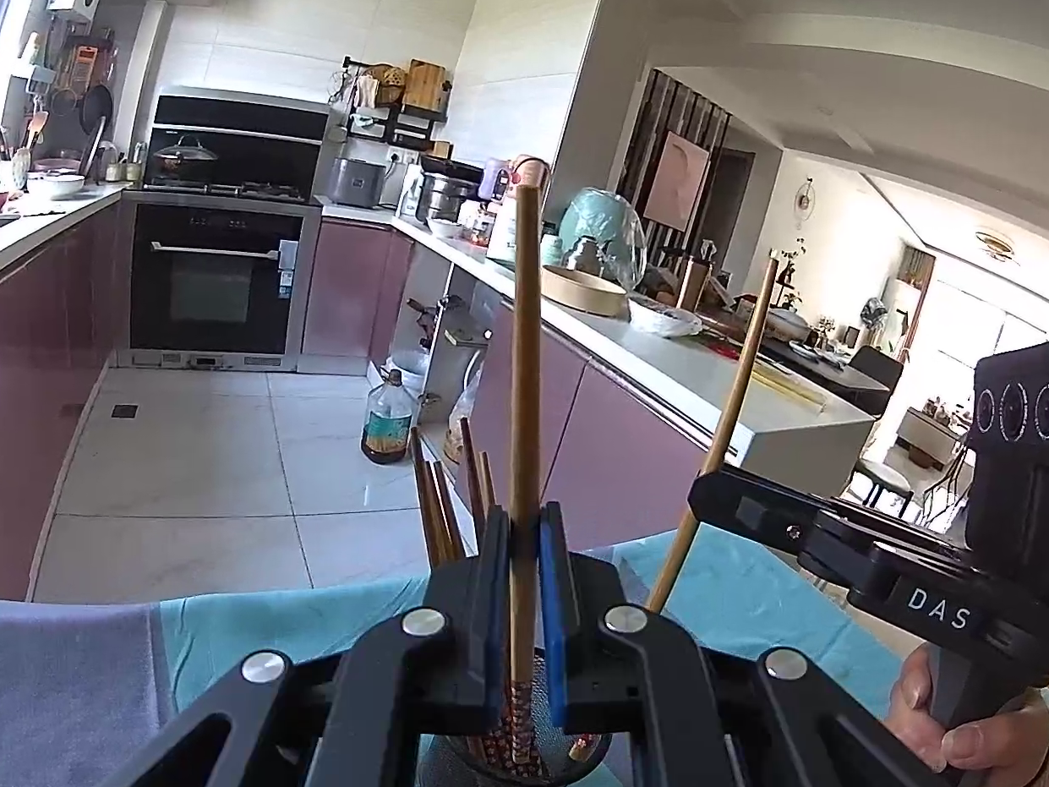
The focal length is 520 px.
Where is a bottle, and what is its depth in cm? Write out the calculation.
Position in the image: (390, 411)
Endpoints: (383, 464), (397, 369)
Size in the image = sqrt((397 - 383)^2 + (464 - 369)^2) = 96 px
Physical size: about 32.6 cm
Distance = focal length * physical size / size in the image = 520 * 32.6 / 96 = 176.6 cm
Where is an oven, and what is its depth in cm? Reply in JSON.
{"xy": [221, 270], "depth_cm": 178.9}
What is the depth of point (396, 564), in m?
1.305
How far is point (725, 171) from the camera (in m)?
3.682
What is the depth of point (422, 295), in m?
1.851
